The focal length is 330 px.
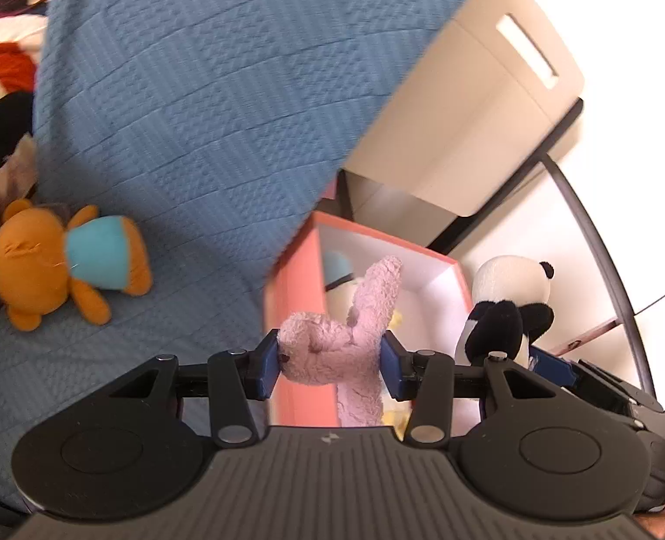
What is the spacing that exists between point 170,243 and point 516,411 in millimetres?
445

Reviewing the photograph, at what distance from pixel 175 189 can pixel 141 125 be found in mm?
94

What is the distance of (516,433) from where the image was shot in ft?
0.19

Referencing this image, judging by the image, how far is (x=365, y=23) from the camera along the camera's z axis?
0.22 meters

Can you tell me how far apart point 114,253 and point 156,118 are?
6.12 inches

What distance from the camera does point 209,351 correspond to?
0.39 metres

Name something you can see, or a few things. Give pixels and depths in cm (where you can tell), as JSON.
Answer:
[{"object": "orange plush bear", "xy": [58, 266], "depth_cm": 26.6}, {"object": "blue quilted cover", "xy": [202, 119], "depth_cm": 28.5}, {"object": "box", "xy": [289, 293], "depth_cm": 44.1}, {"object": "pink plush rabbit", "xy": [345, 336], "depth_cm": 13.5}, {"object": "panda", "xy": [506, 310]}]

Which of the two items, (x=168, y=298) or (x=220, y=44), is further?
(x=168, y=298)

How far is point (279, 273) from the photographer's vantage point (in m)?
0.48

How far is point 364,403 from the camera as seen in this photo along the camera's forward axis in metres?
0.14

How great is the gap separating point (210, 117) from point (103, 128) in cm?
12.7

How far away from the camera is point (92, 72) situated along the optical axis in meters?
0.21

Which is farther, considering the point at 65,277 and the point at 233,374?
the point at 65,277

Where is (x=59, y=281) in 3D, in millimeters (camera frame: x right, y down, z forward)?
(-301, 14, 271)

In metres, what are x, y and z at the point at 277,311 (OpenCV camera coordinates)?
(-0.079, 0.059, 0.461)

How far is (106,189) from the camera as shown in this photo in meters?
0.33

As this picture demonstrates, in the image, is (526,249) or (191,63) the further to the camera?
(526,249)

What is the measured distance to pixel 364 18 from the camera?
0.22 metres
